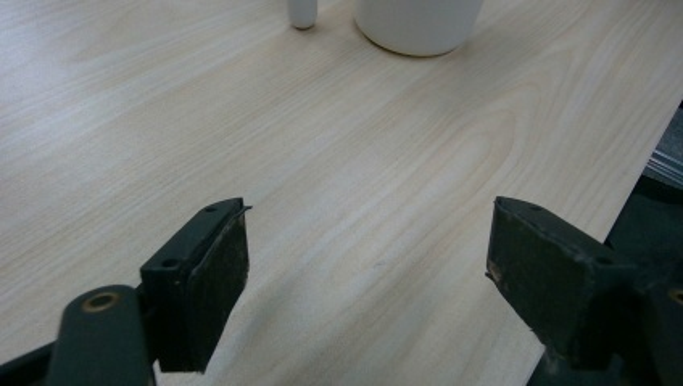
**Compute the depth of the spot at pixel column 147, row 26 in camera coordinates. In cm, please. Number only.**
20

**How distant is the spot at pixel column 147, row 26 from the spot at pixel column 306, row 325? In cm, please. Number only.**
19

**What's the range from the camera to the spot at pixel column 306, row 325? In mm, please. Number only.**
116

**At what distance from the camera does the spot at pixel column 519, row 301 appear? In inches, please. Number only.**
3

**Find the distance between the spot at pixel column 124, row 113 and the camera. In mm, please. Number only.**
163

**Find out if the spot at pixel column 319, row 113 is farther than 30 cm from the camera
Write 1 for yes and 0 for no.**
0

